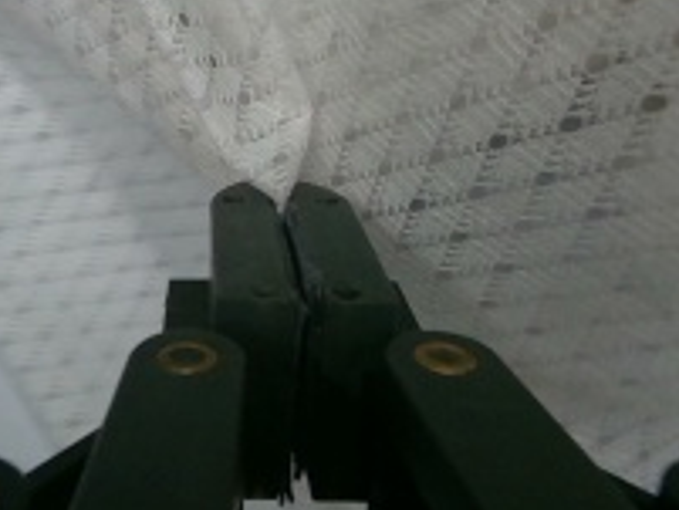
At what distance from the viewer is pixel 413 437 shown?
6.8cm

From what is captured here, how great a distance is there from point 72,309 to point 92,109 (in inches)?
1.67

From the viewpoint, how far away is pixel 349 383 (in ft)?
0.272

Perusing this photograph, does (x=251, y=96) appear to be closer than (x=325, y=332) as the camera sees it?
No

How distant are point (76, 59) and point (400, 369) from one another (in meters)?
0.107

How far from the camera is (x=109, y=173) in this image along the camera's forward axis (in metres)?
0.147

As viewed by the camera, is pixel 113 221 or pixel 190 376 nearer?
pixel 190 376

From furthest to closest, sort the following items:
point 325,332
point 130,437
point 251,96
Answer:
point 251,96, point 325,332, point 130,437

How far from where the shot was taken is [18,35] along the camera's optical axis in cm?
14.9

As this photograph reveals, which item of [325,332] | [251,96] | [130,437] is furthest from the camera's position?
[251,96]

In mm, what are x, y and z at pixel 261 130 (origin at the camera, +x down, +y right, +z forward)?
(-22, -14, 128)

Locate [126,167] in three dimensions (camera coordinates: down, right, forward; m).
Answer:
(-0.018, -0.044, 0.147)

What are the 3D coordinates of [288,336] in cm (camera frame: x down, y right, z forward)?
(0.9, -0.6, 8.2)

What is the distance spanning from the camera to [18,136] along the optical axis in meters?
0.148

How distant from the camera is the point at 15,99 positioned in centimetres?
14.8

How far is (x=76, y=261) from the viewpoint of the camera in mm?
149

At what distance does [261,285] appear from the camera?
84mm

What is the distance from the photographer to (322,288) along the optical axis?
83 mm

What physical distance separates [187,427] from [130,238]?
91 millimetres

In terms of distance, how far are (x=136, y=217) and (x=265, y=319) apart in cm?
7.5

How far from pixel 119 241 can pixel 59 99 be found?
0.112 feet

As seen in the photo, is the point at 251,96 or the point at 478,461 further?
the point at 251,96
